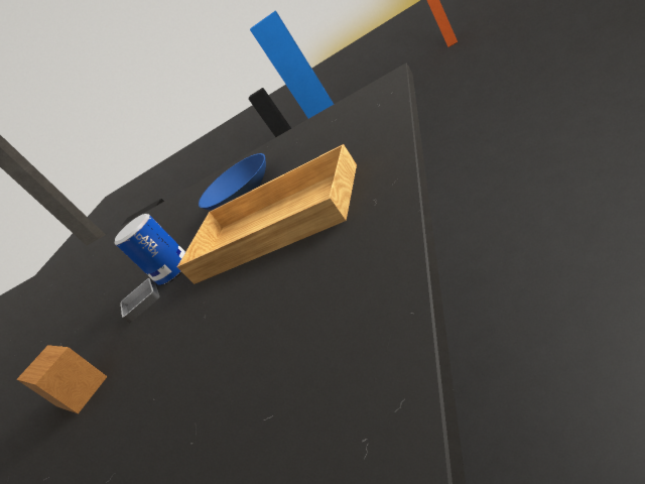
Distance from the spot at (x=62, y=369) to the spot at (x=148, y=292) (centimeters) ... 21.1
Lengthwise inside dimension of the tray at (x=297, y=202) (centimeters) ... 28.1
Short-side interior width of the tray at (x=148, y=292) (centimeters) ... 6.0
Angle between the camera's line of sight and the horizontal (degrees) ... 28
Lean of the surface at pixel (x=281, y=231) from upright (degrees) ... 0
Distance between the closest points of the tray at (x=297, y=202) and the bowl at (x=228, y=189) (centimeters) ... 2.4
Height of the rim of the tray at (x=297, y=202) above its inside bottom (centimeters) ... 3.8
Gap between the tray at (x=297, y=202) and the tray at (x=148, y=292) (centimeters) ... 8.5
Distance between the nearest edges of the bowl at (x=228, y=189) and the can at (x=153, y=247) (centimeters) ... 9.0
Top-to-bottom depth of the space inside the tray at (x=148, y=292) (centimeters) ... 1.3
